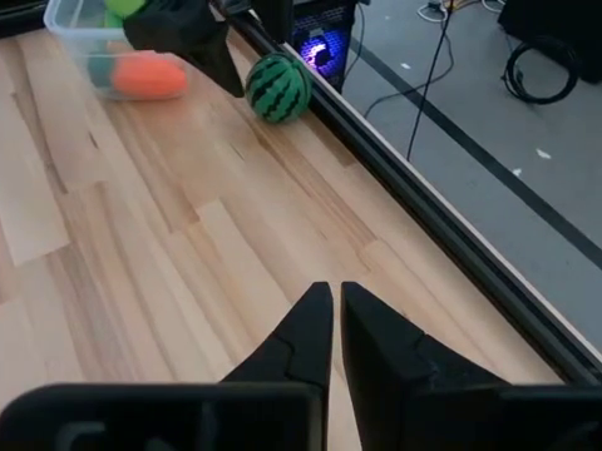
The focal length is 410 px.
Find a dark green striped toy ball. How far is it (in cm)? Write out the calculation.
Pixel: (277, 79)
Opposite edges: (278, 53), (278, 122)
Apparent size = 122 − 53 = 69 px
Physical size ≈ 6.4 cm
Depth = focal length × physical size ÷ apparent size = 410 × 6.4 ÷ 69 = 38.0 cm
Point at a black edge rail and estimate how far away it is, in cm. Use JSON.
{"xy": [551, 338], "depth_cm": 28.6}
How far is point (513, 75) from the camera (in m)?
1.770
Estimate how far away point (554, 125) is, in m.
1.698
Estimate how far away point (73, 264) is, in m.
0.308
